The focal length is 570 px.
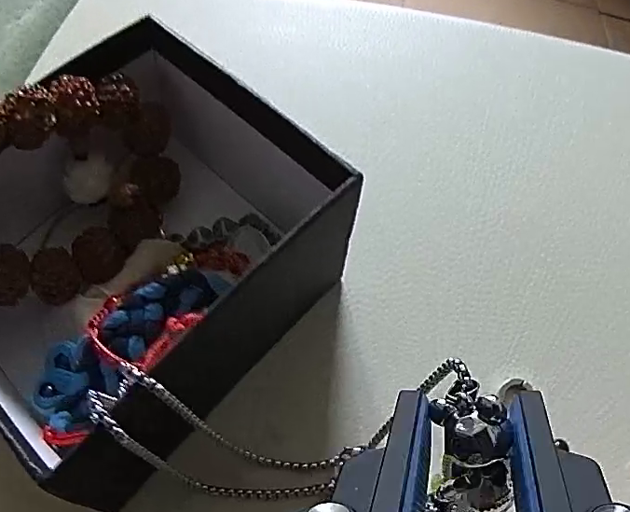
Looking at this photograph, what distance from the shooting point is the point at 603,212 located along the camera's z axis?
0.735ft

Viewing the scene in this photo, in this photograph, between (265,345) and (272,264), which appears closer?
(272,264)

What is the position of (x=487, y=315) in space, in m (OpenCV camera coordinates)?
(0.062, 0.022, 0.200)

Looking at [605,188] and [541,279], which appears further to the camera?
[605,188]

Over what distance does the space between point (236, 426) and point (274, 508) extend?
0.094 ft

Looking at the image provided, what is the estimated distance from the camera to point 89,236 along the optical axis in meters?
0.188

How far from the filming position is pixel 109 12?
277 millimetres

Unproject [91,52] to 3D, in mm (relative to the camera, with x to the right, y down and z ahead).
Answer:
(-79, -66, 176)

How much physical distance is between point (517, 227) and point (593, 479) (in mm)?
150

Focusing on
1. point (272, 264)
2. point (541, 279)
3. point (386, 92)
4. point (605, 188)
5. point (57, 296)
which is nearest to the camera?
point (272, 264)

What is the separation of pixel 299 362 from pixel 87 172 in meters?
0.098

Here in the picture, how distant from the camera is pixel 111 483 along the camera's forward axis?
14.2 centimetres

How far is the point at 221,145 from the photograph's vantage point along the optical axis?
0.199 meters

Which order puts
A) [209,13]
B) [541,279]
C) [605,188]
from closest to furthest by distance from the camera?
[541,279] → [605,188] → [209,13]

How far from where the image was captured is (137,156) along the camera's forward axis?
0.653ft

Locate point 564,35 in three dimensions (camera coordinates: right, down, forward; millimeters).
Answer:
(469, -440, 991)

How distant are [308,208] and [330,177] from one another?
0.064 ft

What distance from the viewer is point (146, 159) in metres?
0.200

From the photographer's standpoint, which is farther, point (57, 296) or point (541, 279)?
point (541, 279)

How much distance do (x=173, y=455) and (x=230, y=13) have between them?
0.700 feet

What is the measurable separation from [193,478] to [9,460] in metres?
0.067

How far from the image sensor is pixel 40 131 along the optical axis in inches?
6.24

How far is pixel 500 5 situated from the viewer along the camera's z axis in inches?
40.48
